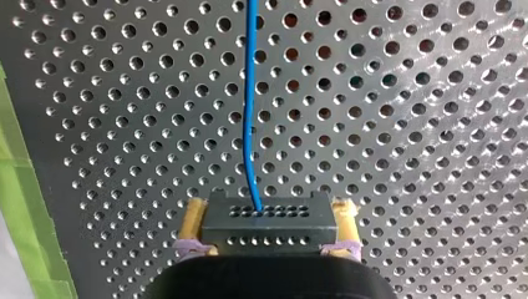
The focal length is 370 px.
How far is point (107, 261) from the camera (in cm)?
32.6
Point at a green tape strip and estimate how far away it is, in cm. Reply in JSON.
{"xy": [25, 206], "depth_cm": 30.5}
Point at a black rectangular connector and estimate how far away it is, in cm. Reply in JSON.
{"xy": [268, 229], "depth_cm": 11.3}
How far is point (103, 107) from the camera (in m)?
0.261
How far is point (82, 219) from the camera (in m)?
0.307
